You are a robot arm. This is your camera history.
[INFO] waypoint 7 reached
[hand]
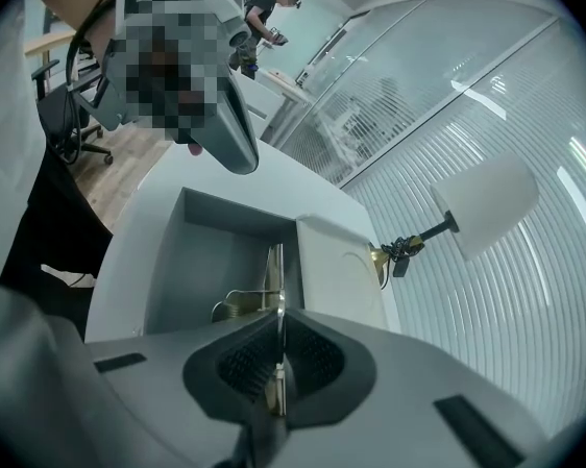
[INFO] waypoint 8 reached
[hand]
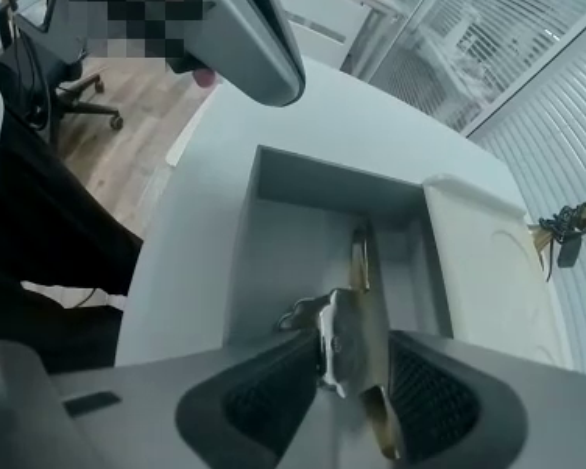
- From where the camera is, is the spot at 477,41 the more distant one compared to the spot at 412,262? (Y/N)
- Y
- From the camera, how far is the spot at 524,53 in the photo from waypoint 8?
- 33.5 cm
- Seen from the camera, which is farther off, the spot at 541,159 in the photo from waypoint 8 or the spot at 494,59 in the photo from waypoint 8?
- the spot at 494,59 in the photo from waypoint 8
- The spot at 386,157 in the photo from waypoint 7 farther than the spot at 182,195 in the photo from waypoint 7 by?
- 45.3 cm
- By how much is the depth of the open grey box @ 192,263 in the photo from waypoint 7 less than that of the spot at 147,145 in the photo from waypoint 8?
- 92.8 cm
